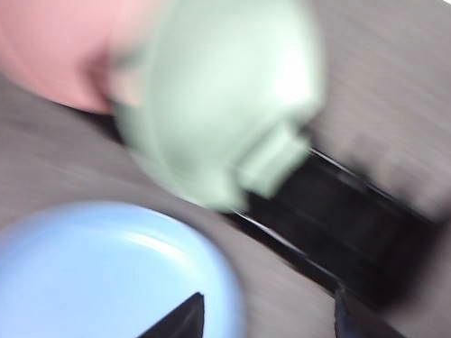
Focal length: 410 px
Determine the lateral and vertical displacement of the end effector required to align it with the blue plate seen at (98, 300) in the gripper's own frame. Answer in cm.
13.4 centimetres left and 11.2 centimetres down
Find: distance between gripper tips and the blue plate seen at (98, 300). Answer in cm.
24.2 centimetres
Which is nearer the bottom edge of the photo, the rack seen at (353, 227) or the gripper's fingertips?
the gripper's fingertips
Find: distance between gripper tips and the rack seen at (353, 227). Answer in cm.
25.2 centimetres
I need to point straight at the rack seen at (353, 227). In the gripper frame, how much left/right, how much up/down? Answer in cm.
7.5 centimetres right and 7.6 centimetres down
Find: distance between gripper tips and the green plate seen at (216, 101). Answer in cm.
25.9 centimetres
